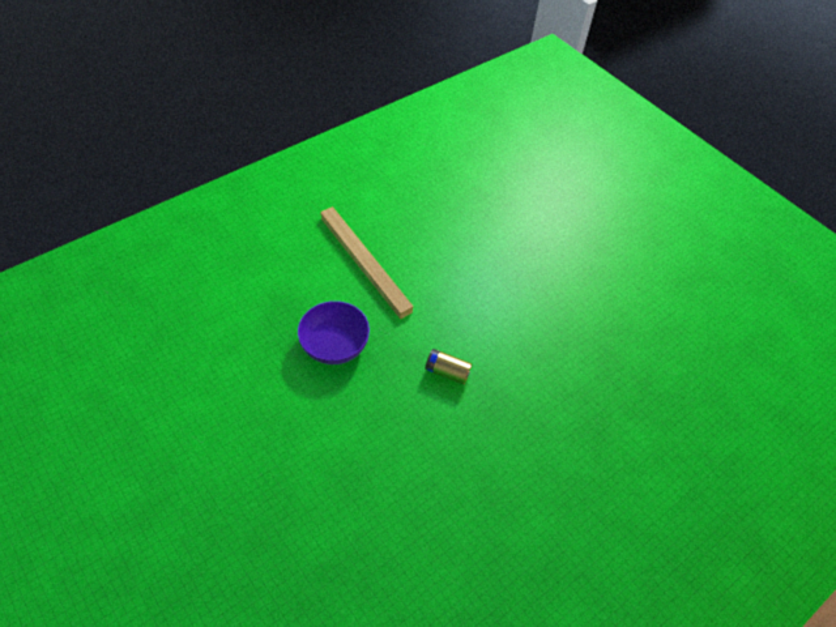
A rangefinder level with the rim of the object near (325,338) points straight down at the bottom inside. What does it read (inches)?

1.1

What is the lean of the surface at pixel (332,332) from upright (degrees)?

90

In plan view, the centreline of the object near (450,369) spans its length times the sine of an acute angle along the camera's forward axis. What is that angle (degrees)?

23

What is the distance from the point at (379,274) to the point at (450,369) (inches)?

8.1

